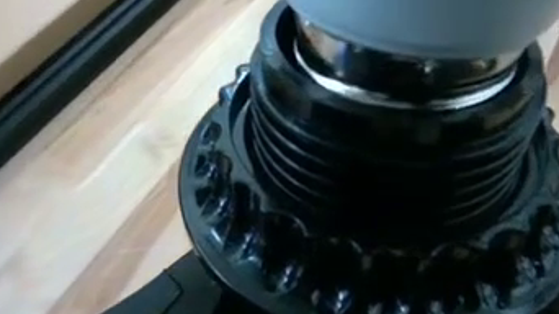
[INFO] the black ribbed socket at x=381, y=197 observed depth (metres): 0.06
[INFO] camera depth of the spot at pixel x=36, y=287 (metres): 0.31
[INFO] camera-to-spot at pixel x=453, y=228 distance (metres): 0.06
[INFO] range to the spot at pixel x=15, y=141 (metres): 0.37
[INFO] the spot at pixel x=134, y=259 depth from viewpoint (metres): 0.32
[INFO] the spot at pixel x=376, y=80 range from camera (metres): 0.06
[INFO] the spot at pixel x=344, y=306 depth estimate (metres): 0.06
